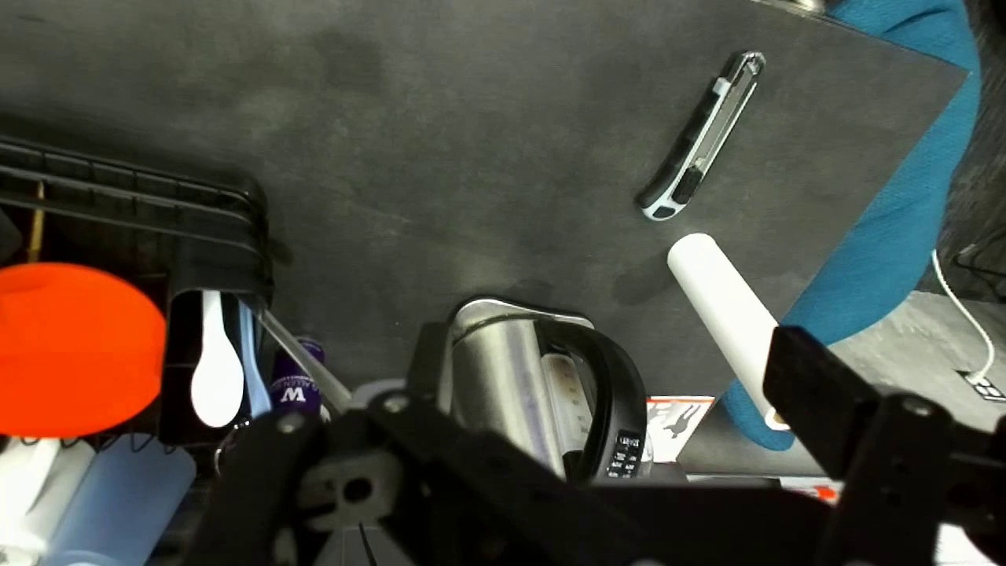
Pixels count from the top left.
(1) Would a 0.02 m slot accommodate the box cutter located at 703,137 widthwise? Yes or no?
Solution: No.
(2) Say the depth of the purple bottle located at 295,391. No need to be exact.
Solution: Roughly 0.55 m.
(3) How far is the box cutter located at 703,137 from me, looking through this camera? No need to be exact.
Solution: Roughly 0.50 m.
